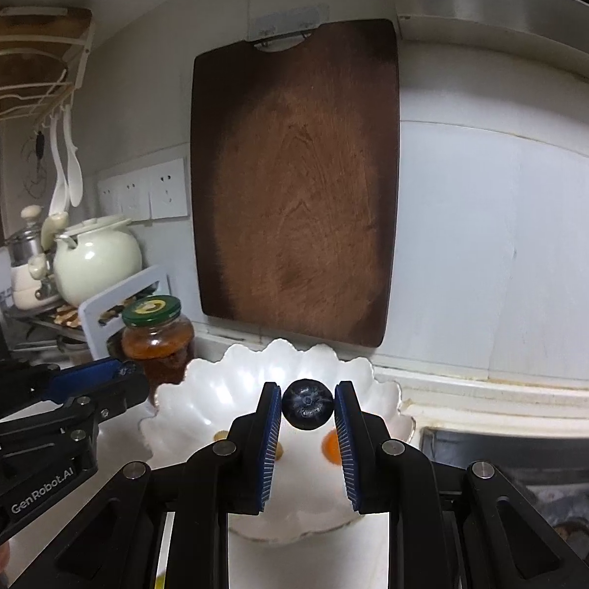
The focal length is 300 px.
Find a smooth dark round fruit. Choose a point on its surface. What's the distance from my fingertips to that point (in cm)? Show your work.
Where the fingertips would meet: at (309, 392), depth ≈ 12.9 cm
Smooth dark round fruit: at (307, 401), depth ≈ 12.3 cm
Forward = object depth - fingertip depth = 12.3 - 12.9 = -0.6 cm
Right of the fingertips ≈ -0.1 cm
Down from the fingertips ≈ 0.3 cm
Distance = sqrt(forward^2 + right^2 + down^2) = sqrt((-0.6)^2 + (-0.1)^2 + 0.3^2) = 0.7 cm
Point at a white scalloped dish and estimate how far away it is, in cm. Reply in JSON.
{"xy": [309, 501], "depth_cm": 25.5}
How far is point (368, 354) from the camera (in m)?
0.406
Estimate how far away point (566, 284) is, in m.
0.269
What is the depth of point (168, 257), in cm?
46.7
